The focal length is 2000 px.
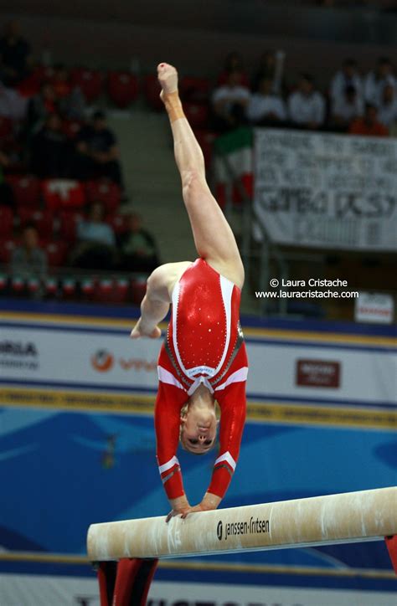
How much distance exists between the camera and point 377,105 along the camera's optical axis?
23.9 metres

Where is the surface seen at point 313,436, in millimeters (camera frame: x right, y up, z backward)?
(1008, -1169, -17500)

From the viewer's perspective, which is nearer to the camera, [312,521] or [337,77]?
[312,521]

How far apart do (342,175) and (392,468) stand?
118 inches

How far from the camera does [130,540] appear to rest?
9406 mm

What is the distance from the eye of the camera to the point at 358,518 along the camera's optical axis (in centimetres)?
717

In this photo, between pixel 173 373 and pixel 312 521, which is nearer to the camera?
pixel 312 521

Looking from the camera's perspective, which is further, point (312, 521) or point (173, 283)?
point (173, 283)

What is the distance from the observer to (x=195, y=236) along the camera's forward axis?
9.95 m

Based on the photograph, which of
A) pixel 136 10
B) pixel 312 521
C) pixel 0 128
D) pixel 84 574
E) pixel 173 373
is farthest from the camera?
pixel 136 10

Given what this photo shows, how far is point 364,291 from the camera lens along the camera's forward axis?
17422 millimetres

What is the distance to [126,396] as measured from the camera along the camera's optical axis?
17109 millimetres

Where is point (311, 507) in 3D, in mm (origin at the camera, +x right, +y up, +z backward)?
(431, -783, -7645)

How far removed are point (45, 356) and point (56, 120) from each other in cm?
345

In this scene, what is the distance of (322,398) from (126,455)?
1.89 meters

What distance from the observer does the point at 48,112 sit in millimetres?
20250

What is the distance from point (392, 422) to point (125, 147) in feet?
18.8

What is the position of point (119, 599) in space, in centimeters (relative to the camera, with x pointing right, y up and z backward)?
(-38, -143, -966)

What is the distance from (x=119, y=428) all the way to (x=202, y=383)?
777 centimetres

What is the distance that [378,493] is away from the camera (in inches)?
276

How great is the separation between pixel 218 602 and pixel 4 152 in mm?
5761

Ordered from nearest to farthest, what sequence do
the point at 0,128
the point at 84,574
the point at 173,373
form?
the point at 173,373, the point at 84,574, the point at 0,128

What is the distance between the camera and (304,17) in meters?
27.8
